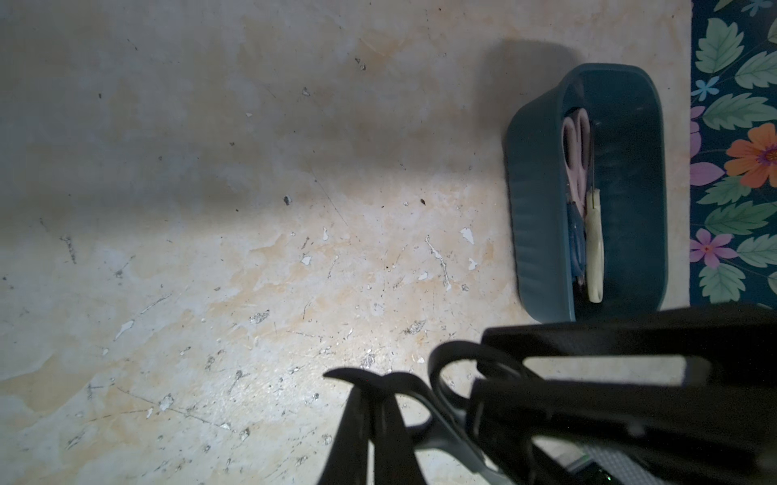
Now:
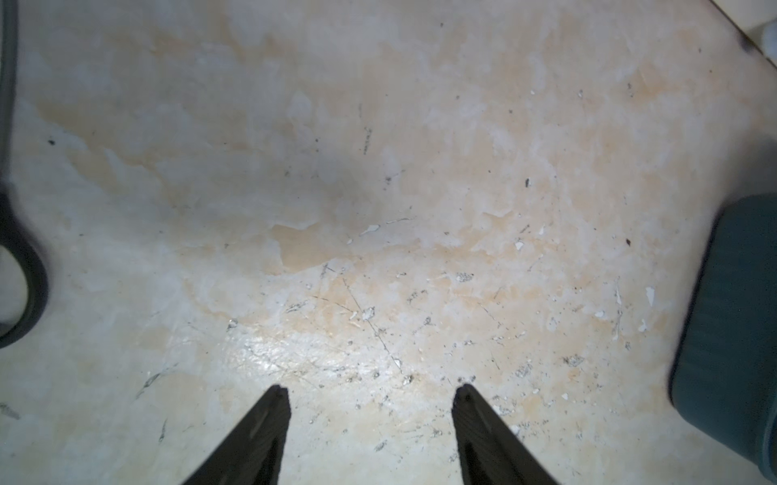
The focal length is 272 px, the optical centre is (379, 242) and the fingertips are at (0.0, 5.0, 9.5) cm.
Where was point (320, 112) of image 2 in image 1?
out of view
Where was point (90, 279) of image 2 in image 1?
out of view
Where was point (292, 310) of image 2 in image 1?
[72, 445]
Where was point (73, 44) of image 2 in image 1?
out of view
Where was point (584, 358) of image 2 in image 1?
[425, 319]
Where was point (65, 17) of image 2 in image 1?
out of view
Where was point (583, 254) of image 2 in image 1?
[381, 234]
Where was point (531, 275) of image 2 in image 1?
[333, 279]
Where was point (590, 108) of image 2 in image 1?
[323, 101]
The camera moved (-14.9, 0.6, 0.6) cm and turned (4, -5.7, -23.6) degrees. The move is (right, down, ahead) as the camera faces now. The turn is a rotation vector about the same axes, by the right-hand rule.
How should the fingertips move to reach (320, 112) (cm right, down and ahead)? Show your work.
In image 1: out of view, so can't triangulate
Estimated depth ~ 16.6 cm
Right of the camera ~ -3.6 cm
Down from the camera ~ -7.4 cm
Offset = (right, down, depth) - fingertips = (-3.6, -7.4, 16.6) - (0.0, 5.0, 9.5) = (-3.6, -12.4, 7.1) cm
Between the fingers? no
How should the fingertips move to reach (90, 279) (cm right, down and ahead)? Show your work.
In image 1: out of view, so can't triangulate
Estimated depth ~ 14.5 cm
Right of the camera ~ -15.5 cm
Down from the camera ~ 1.8 cm
Offset = (right, down, depth) - fingertips = (-15.5, 1.8, 14.5) - (0.0, 5.0, 9.5) = (-15.5, -3.2, 5.0) cm
Between the fingers? no
